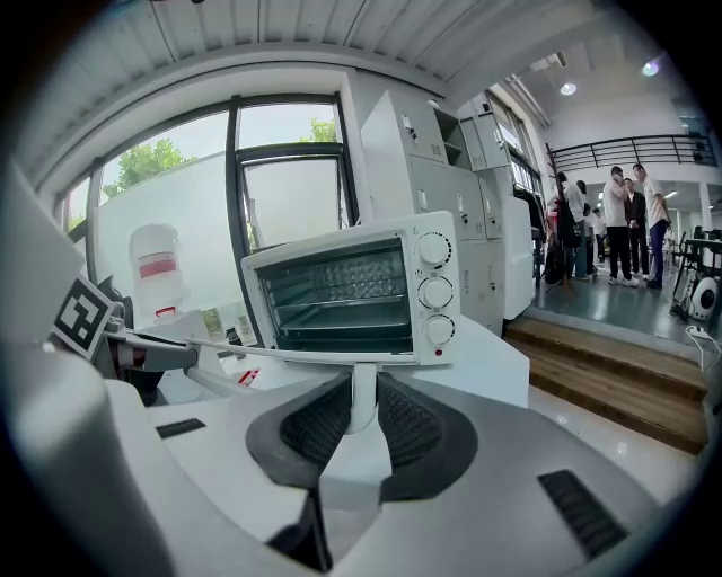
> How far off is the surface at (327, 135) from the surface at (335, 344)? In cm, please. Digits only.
174.1
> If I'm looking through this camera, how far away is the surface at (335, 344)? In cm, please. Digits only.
36.3
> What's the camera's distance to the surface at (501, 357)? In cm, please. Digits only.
27.3
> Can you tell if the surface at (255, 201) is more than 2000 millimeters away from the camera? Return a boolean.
false
